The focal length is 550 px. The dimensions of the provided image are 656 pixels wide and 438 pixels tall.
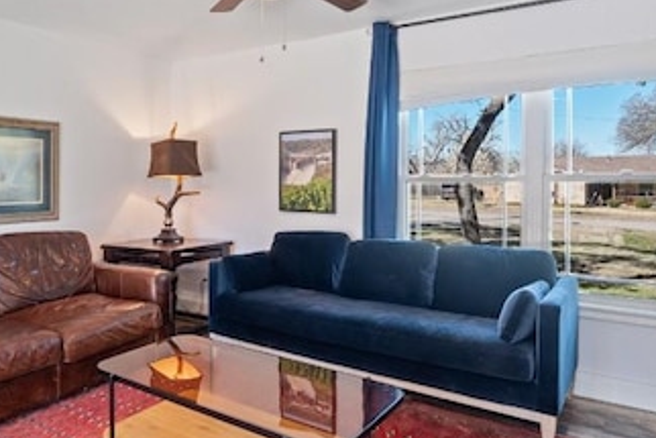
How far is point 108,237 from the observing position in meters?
4.42

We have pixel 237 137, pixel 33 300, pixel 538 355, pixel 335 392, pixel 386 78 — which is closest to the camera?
pixel 335 392

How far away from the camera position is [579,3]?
3.51 metres

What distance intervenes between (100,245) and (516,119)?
3295mm

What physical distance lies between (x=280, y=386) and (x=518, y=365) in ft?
3.89

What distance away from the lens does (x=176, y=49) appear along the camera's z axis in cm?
454

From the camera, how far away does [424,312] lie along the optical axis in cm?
342

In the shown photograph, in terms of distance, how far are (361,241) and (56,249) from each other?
2.16m

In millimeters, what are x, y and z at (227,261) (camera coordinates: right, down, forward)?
(-732, 294, 3788)

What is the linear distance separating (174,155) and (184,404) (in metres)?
2.70

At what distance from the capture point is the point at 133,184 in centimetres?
464

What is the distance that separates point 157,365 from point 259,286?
153 cm

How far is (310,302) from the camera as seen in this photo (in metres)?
3.55

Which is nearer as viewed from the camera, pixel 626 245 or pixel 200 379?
pixel 200 379

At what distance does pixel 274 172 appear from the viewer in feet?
15.1

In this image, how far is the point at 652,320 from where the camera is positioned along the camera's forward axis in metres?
3.48

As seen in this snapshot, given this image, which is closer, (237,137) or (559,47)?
(559,47)

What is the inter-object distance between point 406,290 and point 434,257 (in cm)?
28

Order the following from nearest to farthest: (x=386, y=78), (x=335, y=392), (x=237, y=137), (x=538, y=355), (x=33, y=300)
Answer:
(x=335, y=392) → (x=538, y=355) → (x=33, y=300) → (x=386, y=78) → (x=237, y=137)

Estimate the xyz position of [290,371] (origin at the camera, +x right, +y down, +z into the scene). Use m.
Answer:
(-0.19, 0.69, 2.55)

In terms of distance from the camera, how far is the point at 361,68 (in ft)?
13.7

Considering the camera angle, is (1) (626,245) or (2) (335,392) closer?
(2) (335,392)

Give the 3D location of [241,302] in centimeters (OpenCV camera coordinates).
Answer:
(-60, 55, 363)
